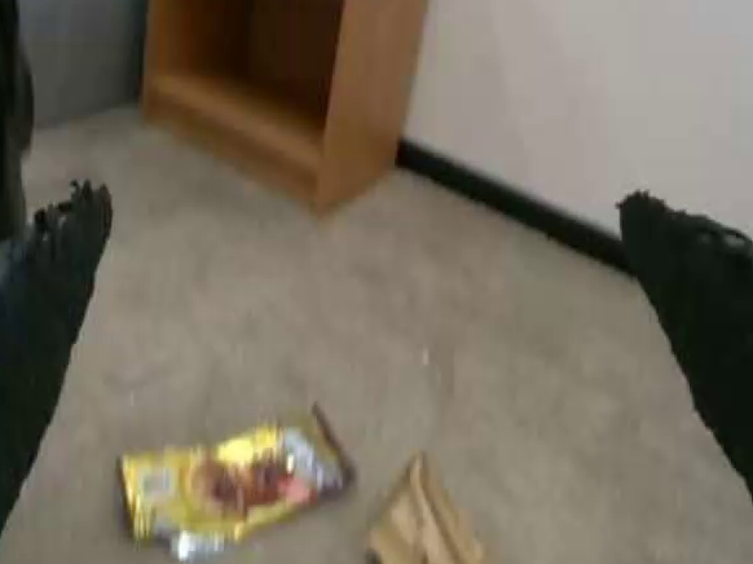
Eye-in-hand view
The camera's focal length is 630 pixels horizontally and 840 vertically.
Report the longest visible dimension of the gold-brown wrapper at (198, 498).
8 in
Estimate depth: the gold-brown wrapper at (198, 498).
21 in
